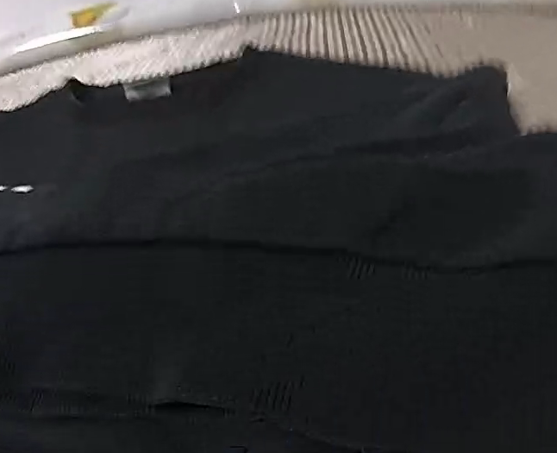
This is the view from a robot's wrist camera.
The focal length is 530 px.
Question: Which sits further from the lens, the spot at (136, 110) or the spot at (139, 430)?
Answer: The spot at (136, 110).

Question: In the actual world, the spot at (36, 178) is how far from the spot at (82, 419), in centimeters? Round it. Write numbers in words.
Answer: Twenty-two centimetres.

Question: What's the depth to the spot at (36, 178), in centimeters? Round it. Write numbers in words.
Answer: Thirty-three centimetres.

